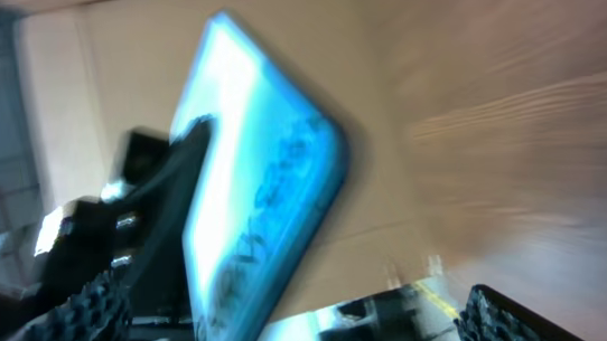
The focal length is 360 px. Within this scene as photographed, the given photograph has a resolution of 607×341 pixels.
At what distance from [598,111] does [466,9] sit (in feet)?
0.791

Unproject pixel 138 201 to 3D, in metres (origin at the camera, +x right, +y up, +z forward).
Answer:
(-0.085, -0.016, 0.186)

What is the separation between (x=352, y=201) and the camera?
2.844 ft

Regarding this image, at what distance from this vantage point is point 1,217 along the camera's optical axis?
2779 millimetres

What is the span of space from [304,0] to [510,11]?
21.01 inches

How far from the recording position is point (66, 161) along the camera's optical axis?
0.801 m

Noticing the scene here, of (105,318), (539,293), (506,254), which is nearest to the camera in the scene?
(105,318)

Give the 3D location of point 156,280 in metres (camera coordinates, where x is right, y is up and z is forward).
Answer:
(-0.065, -0.048, 0.160)

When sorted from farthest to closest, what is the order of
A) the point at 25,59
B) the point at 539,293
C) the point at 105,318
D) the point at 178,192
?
1. the point at 25,59
2. the point at 539,293
3. the point at 178,192
4. the point at 105,318

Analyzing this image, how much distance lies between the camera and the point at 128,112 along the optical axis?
81.2cm

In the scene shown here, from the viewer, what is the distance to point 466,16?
1.721ft

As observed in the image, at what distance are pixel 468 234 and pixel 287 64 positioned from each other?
1.766 ft

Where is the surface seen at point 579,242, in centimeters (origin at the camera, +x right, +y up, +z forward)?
(33.0, -8.6, 43.2)

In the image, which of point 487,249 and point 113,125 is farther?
point 113,125

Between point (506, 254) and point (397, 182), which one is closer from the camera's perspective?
point (506, 254)

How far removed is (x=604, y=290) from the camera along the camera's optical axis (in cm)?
41.6

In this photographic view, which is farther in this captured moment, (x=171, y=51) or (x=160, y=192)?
(x=171, y=51)

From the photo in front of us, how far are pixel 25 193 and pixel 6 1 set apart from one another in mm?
2656

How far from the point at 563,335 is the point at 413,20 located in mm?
698

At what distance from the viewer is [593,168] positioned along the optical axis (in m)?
0.389

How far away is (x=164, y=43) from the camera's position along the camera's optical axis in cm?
82.1

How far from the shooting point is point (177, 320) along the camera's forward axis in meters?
0.164

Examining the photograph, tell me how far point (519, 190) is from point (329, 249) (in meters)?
0.450
